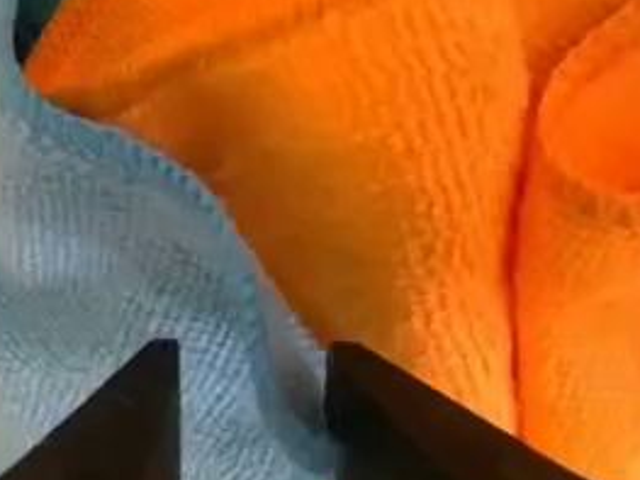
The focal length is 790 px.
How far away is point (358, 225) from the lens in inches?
4.95

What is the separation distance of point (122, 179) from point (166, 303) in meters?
0.023

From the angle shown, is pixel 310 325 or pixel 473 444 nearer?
pixel 473 444

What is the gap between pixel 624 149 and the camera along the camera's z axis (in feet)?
0.389

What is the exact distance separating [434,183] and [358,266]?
0.018 m

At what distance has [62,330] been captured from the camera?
5.80 inches

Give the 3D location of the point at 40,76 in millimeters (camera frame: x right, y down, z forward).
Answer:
(-50, -29, 136)

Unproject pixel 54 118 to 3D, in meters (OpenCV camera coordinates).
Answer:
(-0.045, -0.021, 0.129)

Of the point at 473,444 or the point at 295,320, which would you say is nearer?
the point at 473,444

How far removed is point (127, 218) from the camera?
0.440 feet

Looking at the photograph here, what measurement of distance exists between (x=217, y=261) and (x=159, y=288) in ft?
0.046

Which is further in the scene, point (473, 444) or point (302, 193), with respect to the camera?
point (302, 193)

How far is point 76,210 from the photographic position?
135 millimetres

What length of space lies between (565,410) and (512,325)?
15 mm

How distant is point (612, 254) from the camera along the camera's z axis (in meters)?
0.117

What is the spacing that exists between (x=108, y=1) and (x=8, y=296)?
6.1 cm

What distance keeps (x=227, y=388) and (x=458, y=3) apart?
7.1cm

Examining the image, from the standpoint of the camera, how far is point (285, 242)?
13.1 centimetres

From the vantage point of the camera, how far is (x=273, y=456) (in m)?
0.136

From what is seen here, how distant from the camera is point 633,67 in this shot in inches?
4.54

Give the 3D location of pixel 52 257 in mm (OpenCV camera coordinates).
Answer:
(-50, 3, 141)
